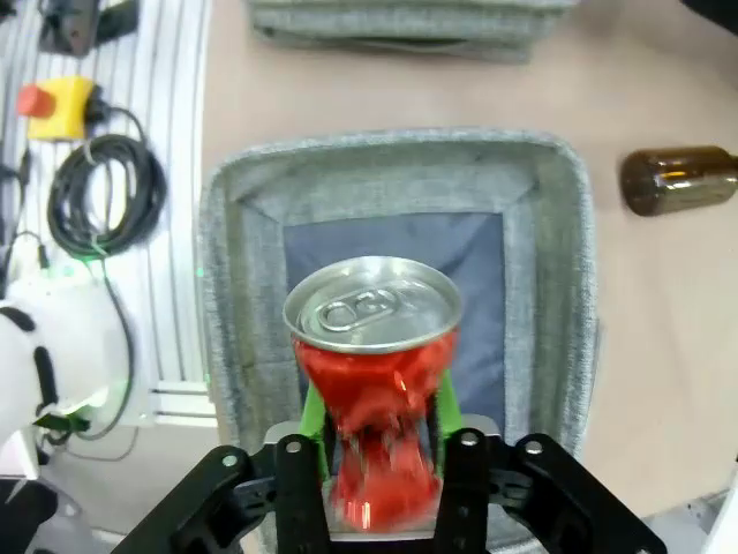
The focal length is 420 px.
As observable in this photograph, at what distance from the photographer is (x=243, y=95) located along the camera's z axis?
286mm

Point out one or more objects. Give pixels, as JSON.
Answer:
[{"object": "red can", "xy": [371, 335]}]

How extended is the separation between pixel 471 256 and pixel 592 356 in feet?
0.375

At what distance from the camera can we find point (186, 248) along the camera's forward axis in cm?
44.3

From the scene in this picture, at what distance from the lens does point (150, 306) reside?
1.476 feet

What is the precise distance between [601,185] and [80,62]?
623 mm

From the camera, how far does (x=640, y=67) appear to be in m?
0.287

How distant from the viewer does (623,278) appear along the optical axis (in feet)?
1.029

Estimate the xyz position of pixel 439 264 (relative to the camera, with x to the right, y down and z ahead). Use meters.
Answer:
(0.051, -0.014, 0.301)

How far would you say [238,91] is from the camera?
11.25 inches

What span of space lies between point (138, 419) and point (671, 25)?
0.759 meters

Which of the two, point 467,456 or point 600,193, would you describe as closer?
point 467,456

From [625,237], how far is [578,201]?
0.428 feet

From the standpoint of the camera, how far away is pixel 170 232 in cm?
44.0

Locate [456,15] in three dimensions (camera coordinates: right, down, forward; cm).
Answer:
(5.2, -16.4, 21.5)

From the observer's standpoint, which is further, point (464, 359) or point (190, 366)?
point (190, 366)

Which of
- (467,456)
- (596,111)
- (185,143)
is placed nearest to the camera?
(467,456)

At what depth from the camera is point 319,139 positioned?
21.6 cm
